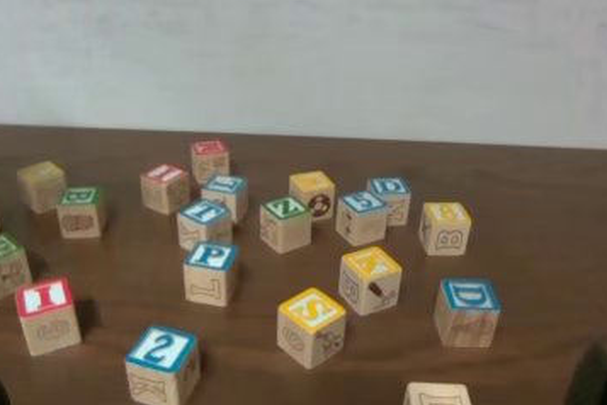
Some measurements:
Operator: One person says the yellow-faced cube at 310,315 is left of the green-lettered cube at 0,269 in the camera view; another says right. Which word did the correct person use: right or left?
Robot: Right
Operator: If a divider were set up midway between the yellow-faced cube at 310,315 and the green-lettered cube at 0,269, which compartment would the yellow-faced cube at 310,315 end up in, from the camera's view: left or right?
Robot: Right
